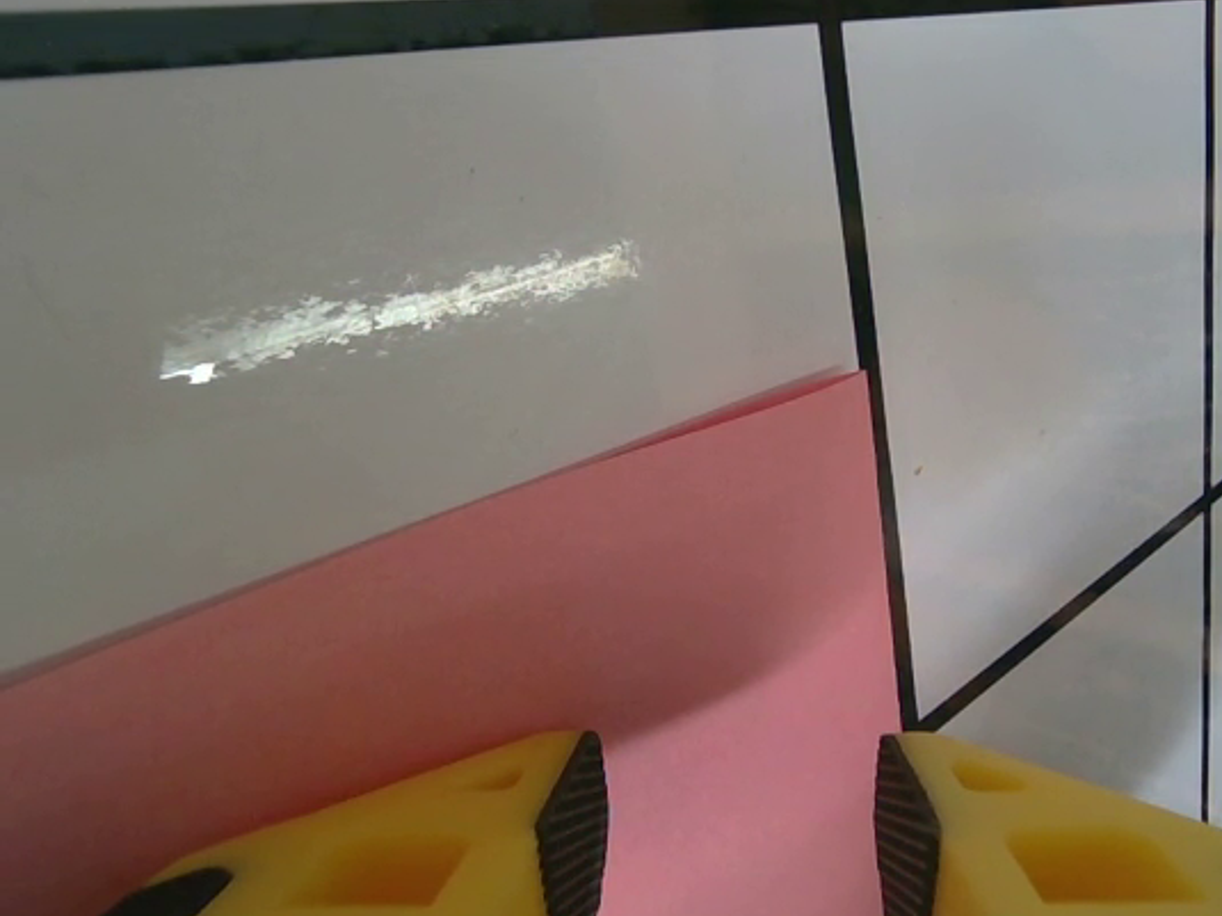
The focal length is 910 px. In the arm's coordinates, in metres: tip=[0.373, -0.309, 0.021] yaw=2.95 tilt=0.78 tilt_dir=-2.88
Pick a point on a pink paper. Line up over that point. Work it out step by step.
Pink paper: pixel (672, 597)
Going straight down, the gripper lands at: (671, 734)
Gap right in the picture ≈ 0.000 m
Gap up in the picture ≈ 0.016 m
Picture right, in the arm's axes = (cos(yaw), sin(yaw)) = (cos(2.95), sin(2.95)) = (-0.982, 0.190)
Picture up, in the arm's axes = (-sin(yaw), cos(yaw)) = (-0.190, -0.982)
Move = gap right × picture right + gap up × picture up = 0.000 × (-0.982, 0.190) + 0.016 × (-0.190, -0.982) = (-0.003, -0.016) m
Target = tip + move = (0.373, -0.309) + (-0.003, -0.016) = (0.370, -0.325) m
Distance to move = √((-0.003)² + (-0.016)²) = 0.016 m
Lined up already (within 0.02 m)? 0.016 < 0.02, so yes
